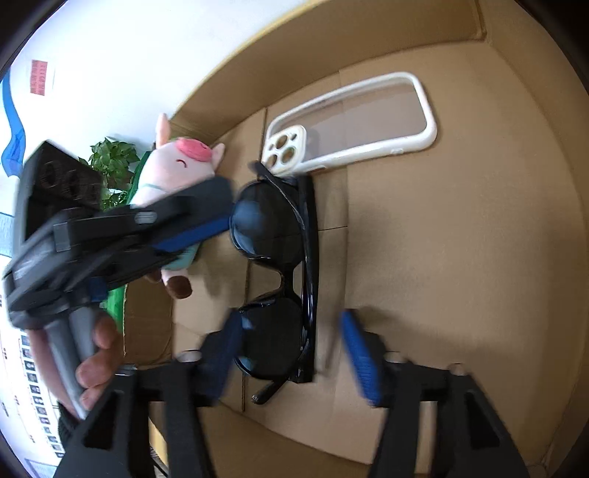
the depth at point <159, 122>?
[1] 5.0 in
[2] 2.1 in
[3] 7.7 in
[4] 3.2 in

3

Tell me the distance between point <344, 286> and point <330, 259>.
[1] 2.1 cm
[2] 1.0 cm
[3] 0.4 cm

1

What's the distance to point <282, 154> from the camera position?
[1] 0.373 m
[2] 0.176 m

2

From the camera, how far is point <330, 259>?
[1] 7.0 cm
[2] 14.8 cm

2

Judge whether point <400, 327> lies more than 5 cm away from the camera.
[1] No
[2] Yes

2

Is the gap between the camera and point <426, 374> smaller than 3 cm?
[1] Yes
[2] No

2

